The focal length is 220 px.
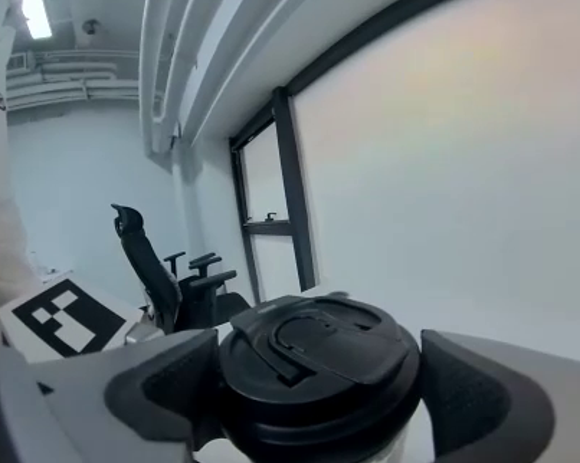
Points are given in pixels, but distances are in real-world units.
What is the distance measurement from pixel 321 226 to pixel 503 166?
0.917m

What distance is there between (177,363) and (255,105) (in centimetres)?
168.0

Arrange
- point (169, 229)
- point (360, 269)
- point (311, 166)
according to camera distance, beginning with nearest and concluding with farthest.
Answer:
point (360, 269)
point (311, 166)
point (169, 229)

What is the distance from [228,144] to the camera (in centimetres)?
202.9

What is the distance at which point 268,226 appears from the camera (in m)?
1.694

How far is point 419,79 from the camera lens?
629mm

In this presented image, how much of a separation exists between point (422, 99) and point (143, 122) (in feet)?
7.293

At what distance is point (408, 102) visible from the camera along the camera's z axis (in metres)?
0.692

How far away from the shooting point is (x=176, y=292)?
4.769 ft

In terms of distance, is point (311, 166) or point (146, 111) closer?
point (311, 166)

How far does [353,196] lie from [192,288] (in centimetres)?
90.9

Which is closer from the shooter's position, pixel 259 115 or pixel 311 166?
pixel 311 166

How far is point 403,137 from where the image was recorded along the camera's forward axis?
2.430 feet

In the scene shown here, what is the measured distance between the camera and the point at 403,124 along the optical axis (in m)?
0.729

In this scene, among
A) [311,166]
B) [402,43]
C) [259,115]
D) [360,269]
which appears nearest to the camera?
[402,43]

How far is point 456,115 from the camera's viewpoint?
558 millimetres

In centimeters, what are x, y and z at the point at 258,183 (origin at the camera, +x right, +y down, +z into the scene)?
(-26.5, -39.7, 177.2)

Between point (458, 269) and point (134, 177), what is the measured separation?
3.227 meters

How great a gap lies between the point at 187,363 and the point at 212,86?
5.956 feet

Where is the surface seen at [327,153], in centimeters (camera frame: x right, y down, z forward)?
(19.4, -41.7, 109.8)

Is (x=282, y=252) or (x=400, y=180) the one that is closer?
(x=400, y=180)

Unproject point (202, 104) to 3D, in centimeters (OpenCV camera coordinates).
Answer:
(-74.8, -105.0, 161.2)

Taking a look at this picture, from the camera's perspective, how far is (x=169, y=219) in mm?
2640
